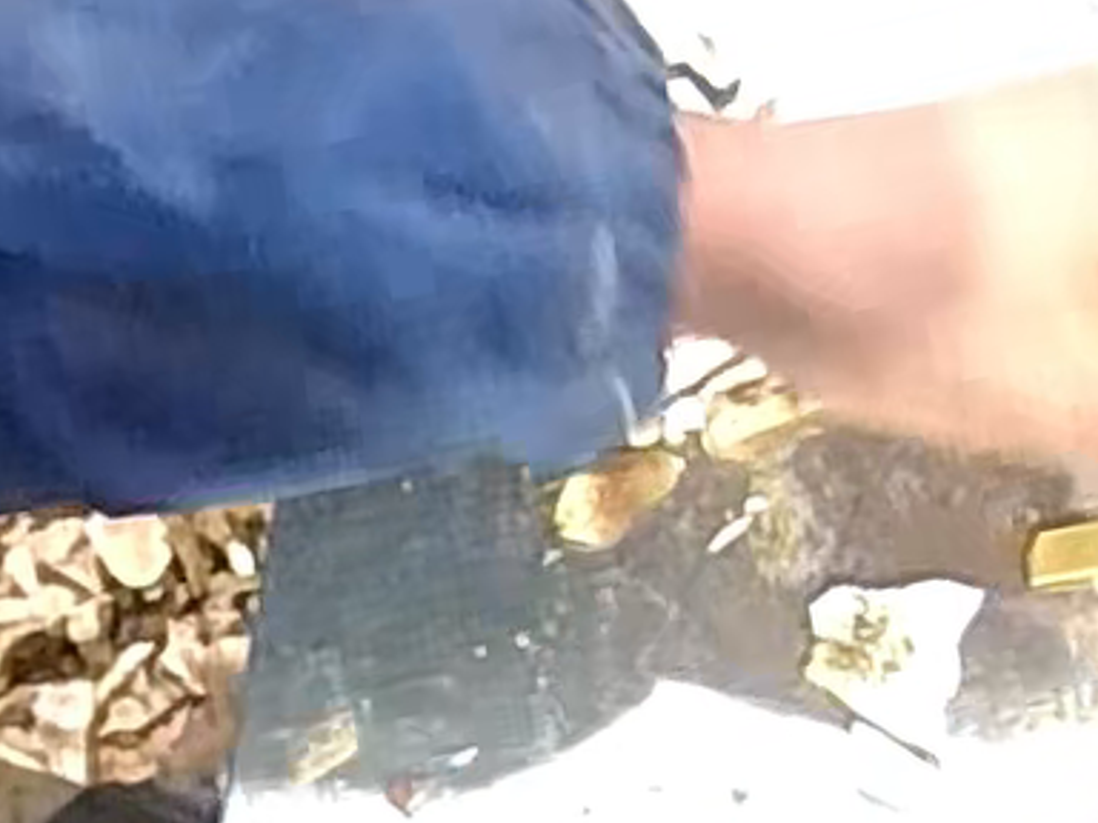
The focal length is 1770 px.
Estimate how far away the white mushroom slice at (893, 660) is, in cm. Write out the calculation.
Endpoints: (802, 670), (964, 670)
Actual size ≈ 3.1 cm
Size in pixels = 964 - 802 = 162 px
Depth = focal length * actual size / size in pixels = 1770 * 3.1 / 162 = 33.9 cm
